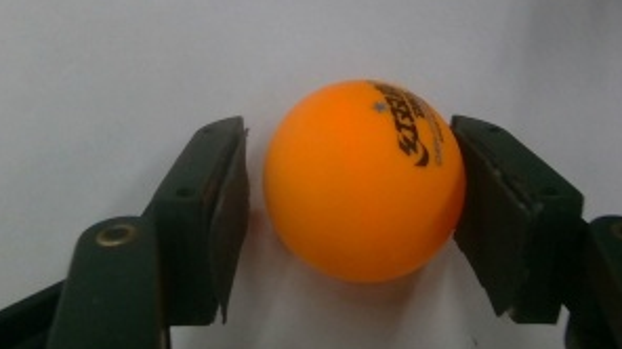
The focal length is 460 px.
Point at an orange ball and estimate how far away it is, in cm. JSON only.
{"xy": [362, 173], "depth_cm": 6.6}
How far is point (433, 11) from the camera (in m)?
0.15
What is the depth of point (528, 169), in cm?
7.3
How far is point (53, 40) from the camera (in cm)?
13.3
